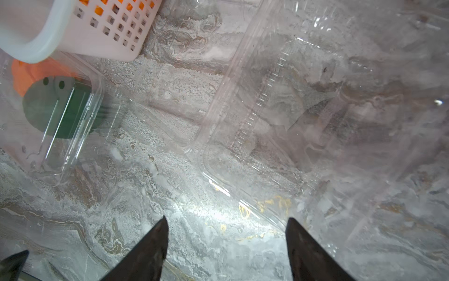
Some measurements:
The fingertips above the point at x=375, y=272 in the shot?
yes
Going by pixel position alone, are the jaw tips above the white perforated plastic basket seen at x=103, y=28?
no
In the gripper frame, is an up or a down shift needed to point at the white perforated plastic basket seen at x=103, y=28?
up
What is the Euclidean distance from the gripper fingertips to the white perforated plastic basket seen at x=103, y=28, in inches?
7.7
